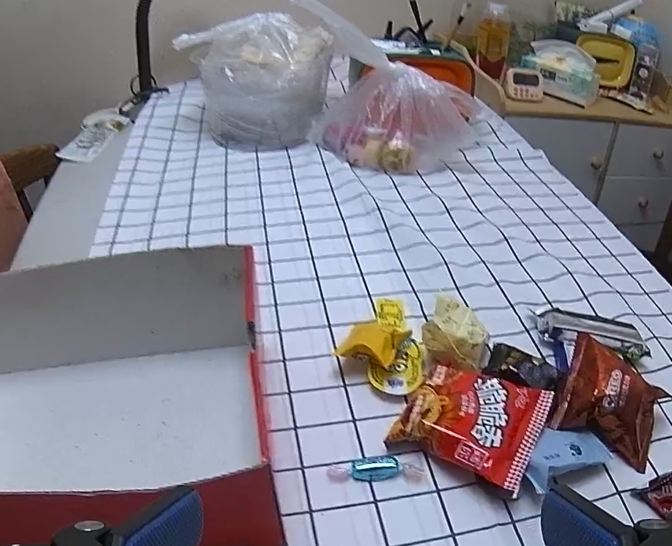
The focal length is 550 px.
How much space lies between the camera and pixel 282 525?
0.32 meters

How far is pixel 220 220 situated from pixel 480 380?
1.291ft

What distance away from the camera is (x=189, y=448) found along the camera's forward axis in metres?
0.40

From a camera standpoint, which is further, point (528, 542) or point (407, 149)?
point (407, 149)

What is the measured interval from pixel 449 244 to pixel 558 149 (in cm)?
56.8

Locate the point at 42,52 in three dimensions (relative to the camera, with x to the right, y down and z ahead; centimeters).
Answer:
(-62.6, -49.5, 99.0)

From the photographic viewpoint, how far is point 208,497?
0.28 m

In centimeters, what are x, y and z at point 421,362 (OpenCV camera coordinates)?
(7.5, 7.8, 47.4)

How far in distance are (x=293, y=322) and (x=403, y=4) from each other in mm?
911

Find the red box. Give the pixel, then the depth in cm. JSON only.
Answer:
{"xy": [85, 385], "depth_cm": 45.0}

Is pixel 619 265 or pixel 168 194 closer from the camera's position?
pixel 619 265

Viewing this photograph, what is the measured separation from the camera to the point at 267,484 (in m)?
0.28

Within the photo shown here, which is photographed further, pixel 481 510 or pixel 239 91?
pixel 239 91

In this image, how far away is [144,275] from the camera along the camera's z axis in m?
0.44

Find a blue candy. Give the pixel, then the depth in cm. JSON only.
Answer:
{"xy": [374, 470], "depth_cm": 37.7}

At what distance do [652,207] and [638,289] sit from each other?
2.488 ft

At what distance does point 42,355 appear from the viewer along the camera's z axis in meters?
0.45

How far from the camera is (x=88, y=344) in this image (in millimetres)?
461

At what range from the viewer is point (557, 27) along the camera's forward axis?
1.14m
